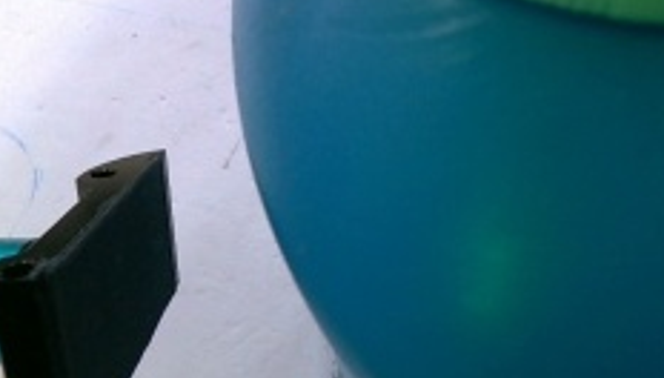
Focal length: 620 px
Q: Is the spot at pixel (81, 124) nearer than 0.1 meters to the camera or not? (Y/N)
A: N.
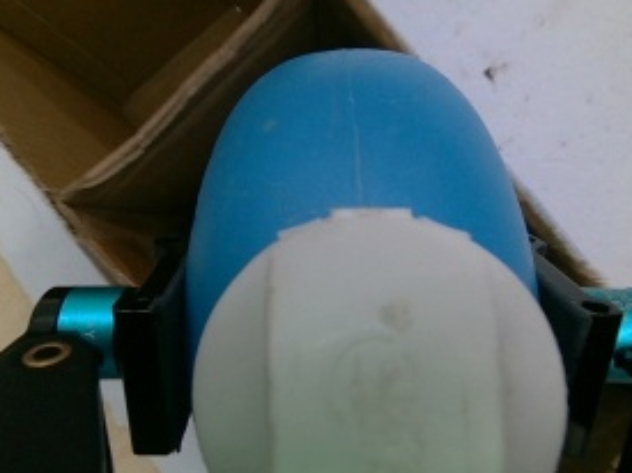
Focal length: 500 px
Q: Is the spot at pixel (525, 88) nearer than 0.65 meters to the camera or not? (Y/N)
A: Y.
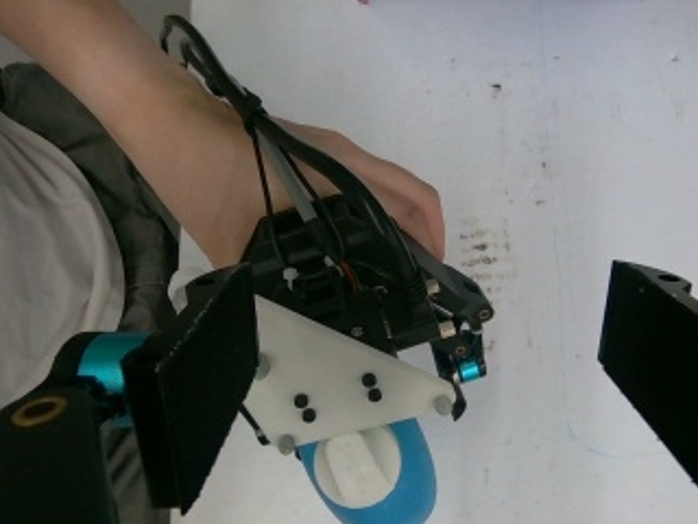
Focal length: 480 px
Q: Is the spot at pixel (561, 221) nearer than 0.2 meters to the camera or not? (Y/N)
A: N.
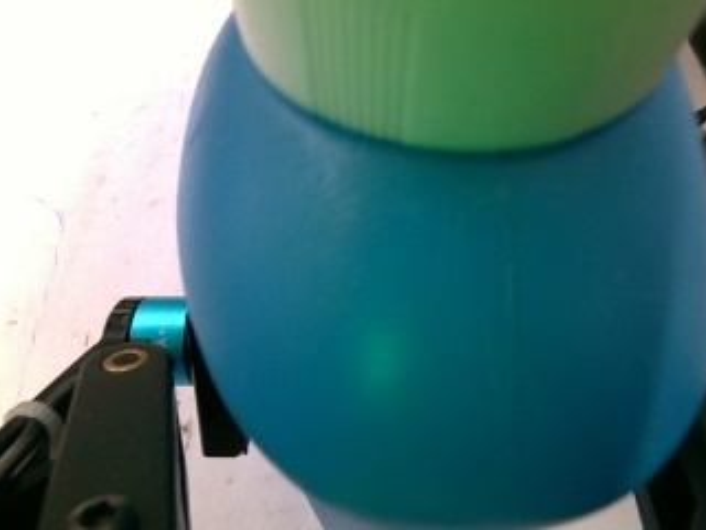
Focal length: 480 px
Q: Is the spot at pixel (111, 71) nearer than 0.54 meters to the camera or not? (Y/N)
A: Y.
